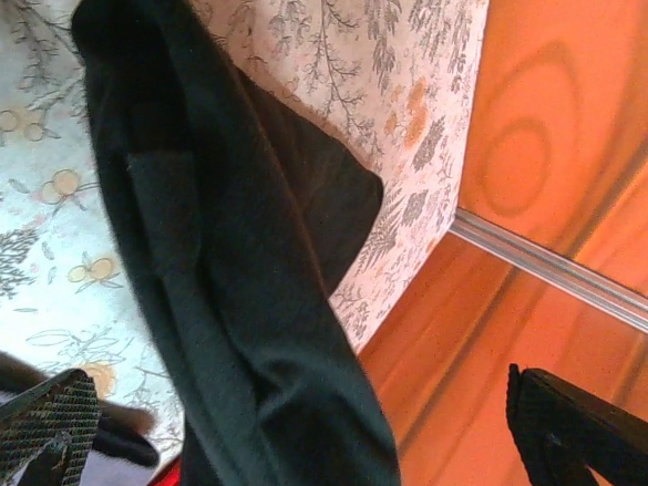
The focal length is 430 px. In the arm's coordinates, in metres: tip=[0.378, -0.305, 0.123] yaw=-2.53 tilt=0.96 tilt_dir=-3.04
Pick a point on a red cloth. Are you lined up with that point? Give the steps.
Red cloth: pixel (164, 482)
Going straight down, the gripper lands at: (301, 388)
Offset right in the picture: about -0.041 m
Offset up in the picture: about -0.274 m
Picture right, in the arm's axes = (cos(yaw), sin(yaw)) = (cos(-2.53), sin(-2.53)) = (-0.819, -0.574)
Picture up, in the arm's axes = (-sin(yaw), cos(yaw)) = (0.574, -0.819)
Move = offset right * picture right + offset up * picture up = -0.041 * (-0.819, -0.574) + (-0.274) * (0.574, -0.819) = (-0.124, 0.248) m
New position = tip + move = (0.378, -0.305) + (-0.124, 0.248) = (0.254, -0.057) m
Length of the move = sqrt((-0.124)^2 + 0.248^2) = 0.277 m
Lined up (within 0.02 m)? 0.277 >= 0.02, so no
